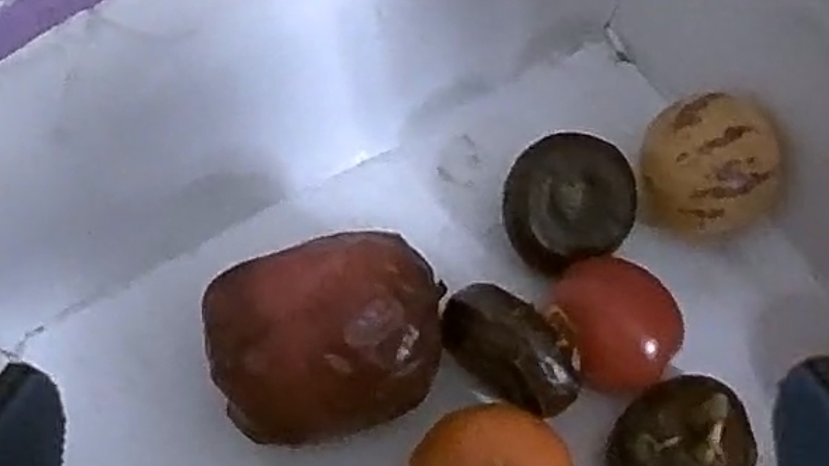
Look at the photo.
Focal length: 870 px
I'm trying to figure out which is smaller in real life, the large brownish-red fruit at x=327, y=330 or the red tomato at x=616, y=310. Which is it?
red tomato
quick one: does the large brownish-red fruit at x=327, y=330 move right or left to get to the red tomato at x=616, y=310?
right
